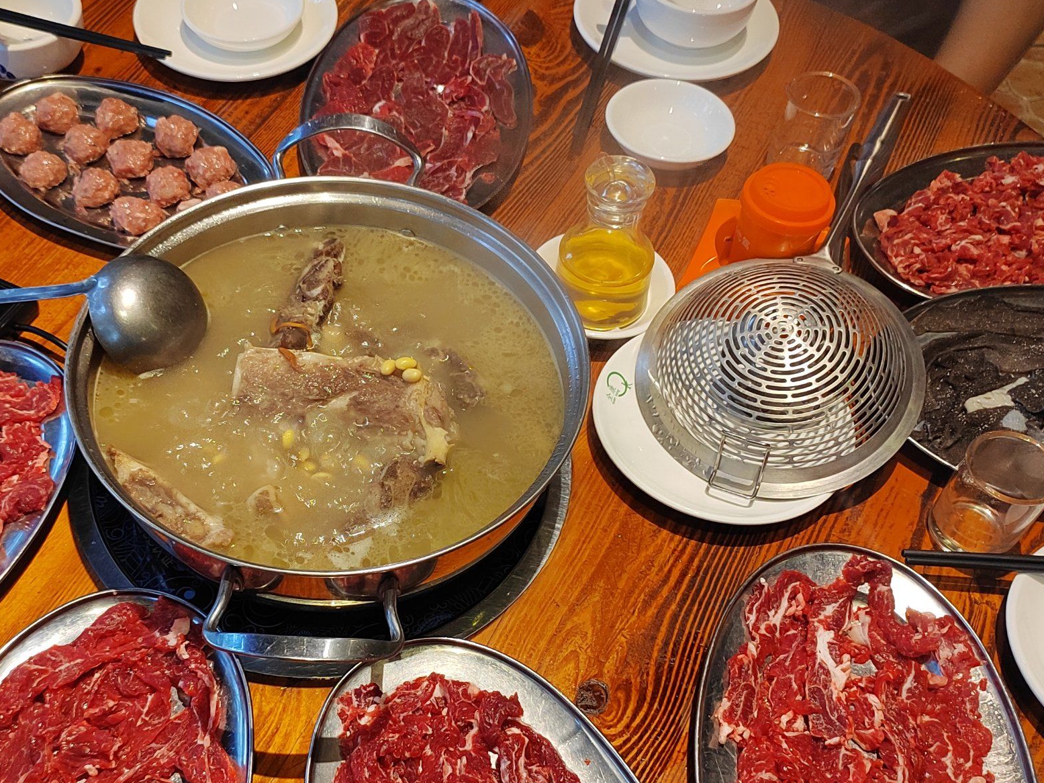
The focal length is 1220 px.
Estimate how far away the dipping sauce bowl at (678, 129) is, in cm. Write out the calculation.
Endpoints: (605, 123), (734, 123)
True size ≈ 10.5 cm
Apparent size = 734 − 605 = 129 px
Depth = focal length × true size ÷ apparent size = 1220 × 10.5 ÷ 129 = 99.3 cm
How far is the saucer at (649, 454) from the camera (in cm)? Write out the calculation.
Endpoints: (613, 353), (802, 514)
True size ≈ 16.7 cm
Apparent size = √((802 − 613)² + (514 − 353)²) = 248 px
Depth = focal length × true size ÷ apparent size = 1220 × 16.7 ÷ 248 = 82.2 cm
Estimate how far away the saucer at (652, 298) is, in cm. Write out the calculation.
Endpoints: (546, 262), (667, 263)
True size ≈ 8.7 cm
Apparent size = √((667 − 546)² + (263 − 262)²) = 121 px
Depth = focal length × true size ÷ apparent size = 1220 × 8.7 ÷ 121 = 87.7 cm
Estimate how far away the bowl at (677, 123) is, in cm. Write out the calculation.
Endpoints: (605, 123), (735, 123)
True size ≈ 10.5 cm
Apparent size = 735 − 605 = 130 px
Depth = focal length × true size ÷ apparent size = 1220 × 10.5 ÷ 130 = 98.5 cm
